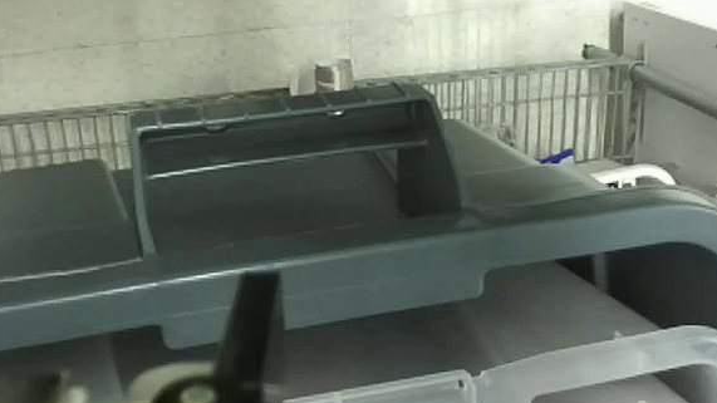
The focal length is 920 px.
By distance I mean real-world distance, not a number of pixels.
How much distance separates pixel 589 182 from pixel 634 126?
100.4 centimetres

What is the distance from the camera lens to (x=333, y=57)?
1354 mm

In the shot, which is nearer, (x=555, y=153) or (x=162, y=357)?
(x=162, y=357)

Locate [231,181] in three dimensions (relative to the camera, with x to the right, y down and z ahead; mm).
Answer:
(-64, -10, 467)

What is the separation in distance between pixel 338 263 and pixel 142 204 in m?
0.085

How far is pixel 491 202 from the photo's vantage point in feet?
1.376

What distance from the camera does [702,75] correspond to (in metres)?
1.215

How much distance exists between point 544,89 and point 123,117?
0.637 meters

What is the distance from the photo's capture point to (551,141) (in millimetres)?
1471

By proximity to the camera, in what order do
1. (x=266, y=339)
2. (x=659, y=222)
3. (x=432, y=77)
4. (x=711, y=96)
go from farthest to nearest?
1. (x=432, y=77)
2. (x=711, y=96)
3. (x=659, y=222)
4. (x=266, y=339)

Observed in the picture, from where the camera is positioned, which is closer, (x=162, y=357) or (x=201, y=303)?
(x=201, y=303)

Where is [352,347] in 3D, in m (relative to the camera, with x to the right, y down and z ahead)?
(-0.003, 0.067, 0.423)

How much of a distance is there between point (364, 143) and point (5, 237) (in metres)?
0.173

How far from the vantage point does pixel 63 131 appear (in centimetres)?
128.0

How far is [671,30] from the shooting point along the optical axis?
4.176 ft

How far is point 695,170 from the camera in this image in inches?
49.69

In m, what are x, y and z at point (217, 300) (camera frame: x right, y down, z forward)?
(-0.053, 0.037, 0.345)

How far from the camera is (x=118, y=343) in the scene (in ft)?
1.489

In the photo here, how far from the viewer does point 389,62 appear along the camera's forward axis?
1.374 metres

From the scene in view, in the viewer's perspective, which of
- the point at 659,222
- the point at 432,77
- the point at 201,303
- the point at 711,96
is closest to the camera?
the point at 201,303

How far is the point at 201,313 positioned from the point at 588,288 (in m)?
0.227

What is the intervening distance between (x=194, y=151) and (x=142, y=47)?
3.056 feet

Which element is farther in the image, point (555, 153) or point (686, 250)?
point (555, 153)
